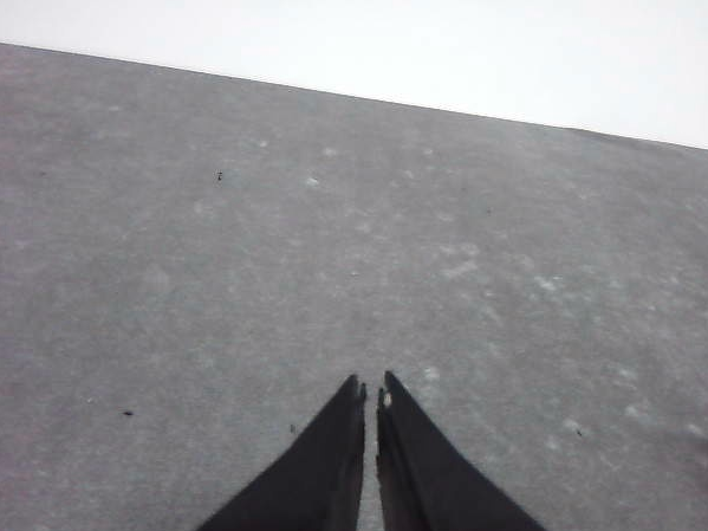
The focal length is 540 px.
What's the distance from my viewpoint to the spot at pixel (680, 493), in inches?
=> Around 10 inches.
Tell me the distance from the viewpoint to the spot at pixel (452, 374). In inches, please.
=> Around 12 inches.
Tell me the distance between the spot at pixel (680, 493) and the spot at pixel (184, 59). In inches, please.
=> Around 26 inches.
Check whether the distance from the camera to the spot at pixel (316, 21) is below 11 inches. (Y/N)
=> N.
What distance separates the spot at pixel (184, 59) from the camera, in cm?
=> Around 68 centimeters.
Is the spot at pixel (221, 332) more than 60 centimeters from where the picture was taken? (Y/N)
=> N.
